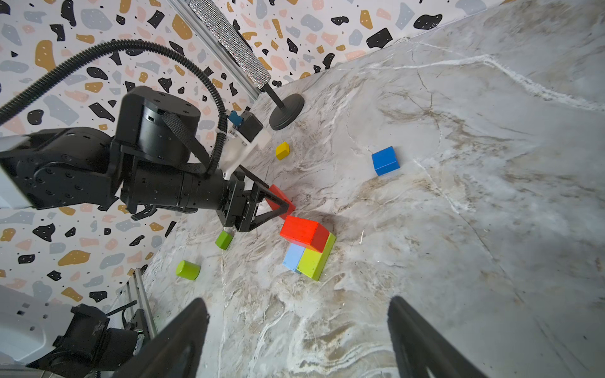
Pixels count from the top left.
Q1. Is the surface at (457, 83) set back farther from the camera than the yellow cube located at (282, 150)?
A: No
B: Yes
A1. A

Q2. Between the blue cube located at (385, 161) and the surface at (428, 29), which is nearer the lens?
A: the surface at (428, 29)
B: the blue cube located at (385, 161)
A2. B

Q3. Find the depth of the surface at (472, 191).
A: 17.5in
B: 8.7in
A3. B

